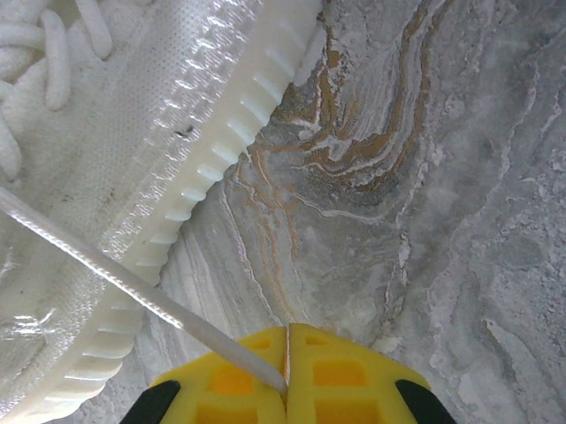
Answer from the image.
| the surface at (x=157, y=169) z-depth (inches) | 3.8 |
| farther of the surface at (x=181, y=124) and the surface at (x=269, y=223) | surface at (x=269, y=223) |
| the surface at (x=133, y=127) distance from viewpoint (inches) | 3.8 |
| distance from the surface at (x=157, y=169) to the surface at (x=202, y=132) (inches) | 0.7 |
